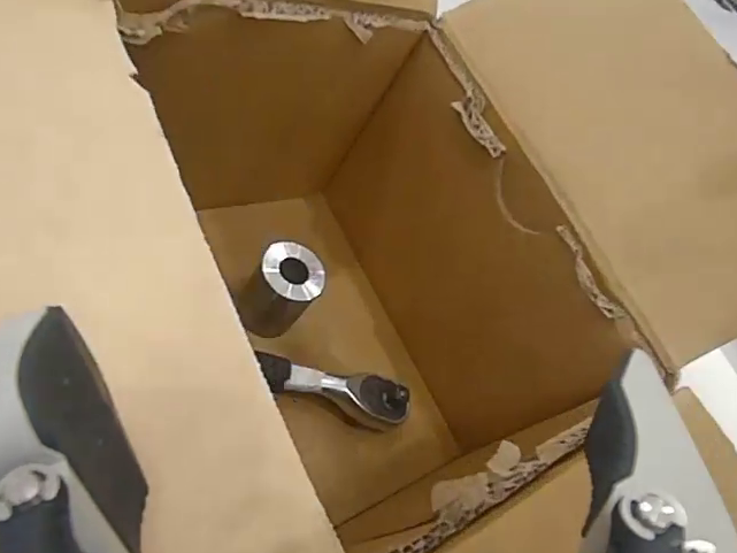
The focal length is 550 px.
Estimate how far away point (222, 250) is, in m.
0.358
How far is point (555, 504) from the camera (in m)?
0.173
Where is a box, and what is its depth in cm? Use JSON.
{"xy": [40, 14], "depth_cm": 17.8}
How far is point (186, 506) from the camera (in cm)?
13.3
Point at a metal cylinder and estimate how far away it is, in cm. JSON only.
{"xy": [286, 279], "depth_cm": 33.3}
